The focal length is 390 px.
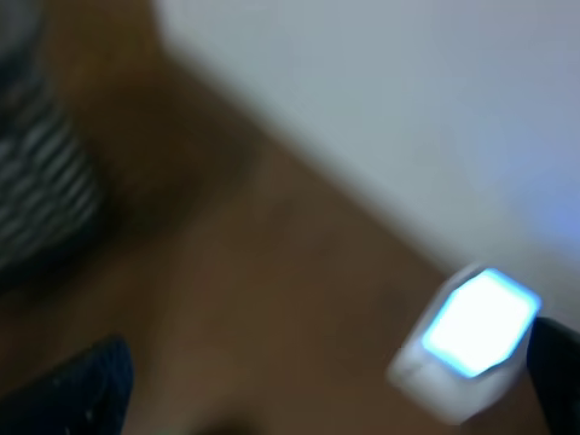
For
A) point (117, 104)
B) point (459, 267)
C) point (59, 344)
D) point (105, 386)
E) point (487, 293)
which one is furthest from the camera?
point (117, 104)

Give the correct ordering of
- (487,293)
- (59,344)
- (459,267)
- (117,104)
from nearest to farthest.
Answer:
(487,293) < (59,344) < (459,267) < (117,104)

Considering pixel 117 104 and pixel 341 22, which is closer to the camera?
pixel 341 22

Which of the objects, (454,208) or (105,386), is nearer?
(105,386)

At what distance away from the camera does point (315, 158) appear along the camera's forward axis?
61.3 centimetres

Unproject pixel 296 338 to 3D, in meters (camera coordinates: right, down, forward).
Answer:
(0.008, 0.138, 0.446)

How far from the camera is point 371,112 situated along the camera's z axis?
1.566 feet

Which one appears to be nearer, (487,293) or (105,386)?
(105,386)

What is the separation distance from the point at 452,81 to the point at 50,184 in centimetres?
42.2

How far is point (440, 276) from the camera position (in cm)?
48.4

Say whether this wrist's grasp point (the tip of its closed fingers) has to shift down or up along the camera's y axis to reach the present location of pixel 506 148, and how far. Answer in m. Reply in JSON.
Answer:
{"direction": "up", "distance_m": 0.100}

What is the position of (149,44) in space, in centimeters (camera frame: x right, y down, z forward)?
(-28.1, -34.9, 80.8)

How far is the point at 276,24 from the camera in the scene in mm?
542

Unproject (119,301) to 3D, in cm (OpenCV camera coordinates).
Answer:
(-20.2, 10.0, 48.2)

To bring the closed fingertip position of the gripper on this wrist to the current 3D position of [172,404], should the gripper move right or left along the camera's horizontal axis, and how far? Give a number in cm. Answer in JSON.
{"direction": "left", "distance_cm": 12.7}

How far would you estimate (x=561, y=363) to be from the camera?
0.078 m

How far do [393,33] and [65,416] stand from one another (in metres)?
0.415

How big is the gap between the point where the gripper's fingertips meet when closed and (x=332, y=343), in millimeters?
365

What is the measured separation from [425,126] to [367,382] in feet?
0.933

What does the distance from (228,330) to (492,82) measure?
0.372 metres

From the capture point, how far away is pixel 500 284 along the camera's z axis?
38.3cm

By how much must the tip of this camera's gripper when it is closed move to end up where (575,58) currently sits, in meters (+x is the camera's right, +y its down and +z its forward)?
(0.204, -0.152, 0.177)

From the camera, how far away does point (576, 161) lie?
306 millimetres

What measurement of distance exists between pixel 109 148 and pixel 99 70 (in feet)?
0.718

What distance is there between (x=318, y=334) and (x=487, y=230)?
22.4 centimetres

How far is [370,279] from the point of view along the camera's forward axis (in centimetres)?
48.6

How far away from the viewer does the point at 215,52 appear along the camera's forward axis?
72.5 cm
